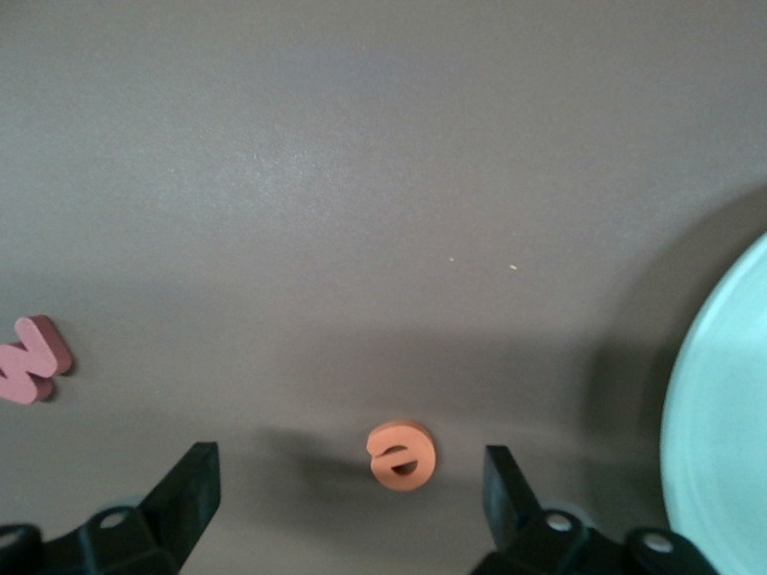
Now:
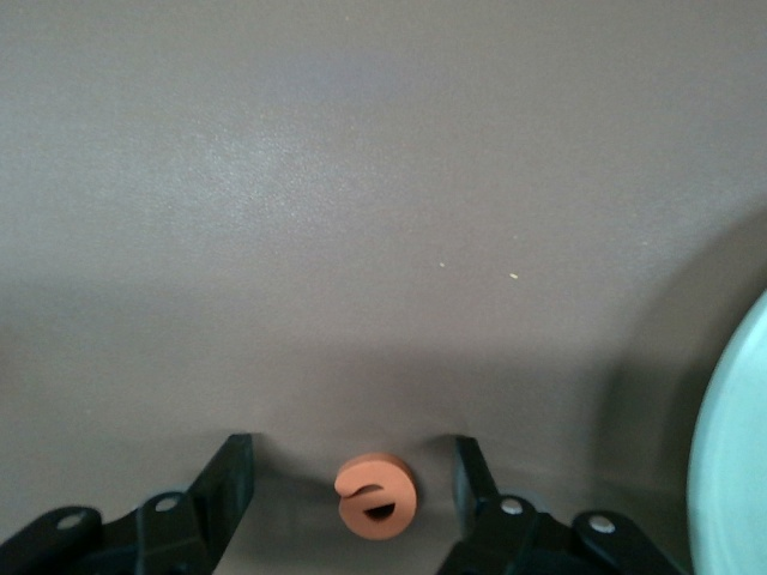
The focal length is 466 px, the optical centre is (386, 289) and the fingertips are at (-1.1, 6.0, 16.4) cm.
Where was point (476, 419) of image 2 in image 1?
[483, 390]
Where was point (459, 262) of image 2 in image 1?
[466, 257]
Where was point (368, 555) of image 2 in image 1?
[396, 504]
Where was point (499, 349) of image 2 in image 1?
[502, 330]
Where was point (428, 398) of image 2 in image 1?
[443, 373]
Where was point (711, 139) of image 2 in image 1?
[682, 143]
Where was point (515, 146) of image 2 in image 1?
[513, 153]
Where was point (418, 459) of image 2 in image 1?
[436, 424]
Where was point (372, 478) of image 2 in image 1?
[397, 440]
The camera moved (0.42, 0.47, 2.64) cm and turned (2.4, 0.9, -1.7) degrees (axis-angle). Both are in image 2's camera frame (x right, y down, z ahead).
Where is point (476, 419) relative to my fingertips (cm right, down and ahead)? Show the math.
Match in image 1: (483, 390)
Lens distortion: small
With the camera's turn undone = (483, 390) rotated by (-2.4, -0.9, 1.7) degrees = (473, 413)
Disparity in y = 413 - 419 = -6 px, too small to triangulate
Estimated depth ≈ 15.2 cm
Right of the camera = (x - centre x) · depth / focal length = (476 - 386) · 15.2 / 466 = 2.9 cm
Down from the camera = (y - centre y) · depth / focal length = (419 - 289) · 15.2 / 466 = 4.2 cm
From the fingertips = (right, down, depth) - fingertips = (2.9, 4.2, 15.2) - (-1.1, 6.0, 16.4) = (4.0, -1.8, -1.2) cm
If I closed now, would that point be between the fingertips? maybe
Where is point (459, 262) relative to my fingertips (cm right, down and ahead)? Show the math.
Match in image 1: (466, 257)
Lens distortion: small
With the camera's turn undone = (466, 257) rotated by (-2.4, -0.9, 1.7) degrees = (459, 279)
Disparity in y = 279 - 262 = 17 px
Pixels from centre = 279 - 289 = -10 px
Depth = (focal length · move down - pixels from centre · move ahead) / disparity = (466 · 0.47 - (-10) · 2.64) / 17 = (219.02 - (-26.4)) / 17 = 245.42 / 17 = 14.4 cm
Right of the camera = (x - centre x) · depth / focal length = (459 - 386) · 14.4 / 466 = 2.3 cm
Down from the camera = (y - centre y) · depth / focal length = (262 - 289) · 14.4 / 466 = -0.8 cm
From the fingertips = (right, down, depth) - fingertips = (2.3, -0.8, 14.4) - (-1.1, 6.0, 16.4) = (3.4, -6.8, -2.0) cm
If I closed now, would that point be between the fingertips? no
